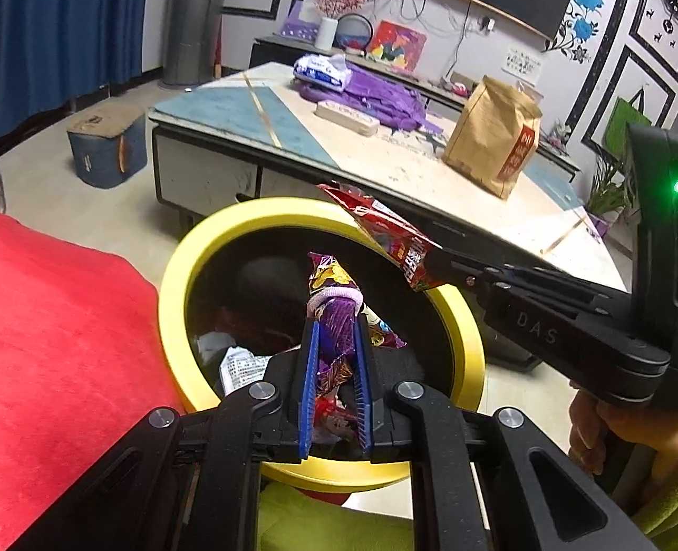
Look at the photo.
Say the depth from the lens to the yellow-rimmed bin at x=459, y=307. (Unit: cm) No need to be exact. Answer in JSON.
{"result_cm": 30}
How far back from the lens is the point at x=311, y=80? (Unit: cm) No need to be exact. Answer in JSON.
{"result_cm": 80}
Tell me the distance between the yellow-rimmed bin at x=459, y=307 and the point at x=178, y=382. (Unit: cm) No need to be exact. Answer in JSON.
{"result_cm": 25}
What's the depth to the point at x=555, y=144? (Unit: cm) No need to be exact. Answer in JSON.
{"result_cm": 148}
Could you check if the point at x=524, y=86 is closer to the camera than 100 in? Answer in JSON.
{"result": true}
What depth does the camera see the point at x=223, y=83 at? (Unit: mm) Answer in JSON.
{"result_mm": 784}
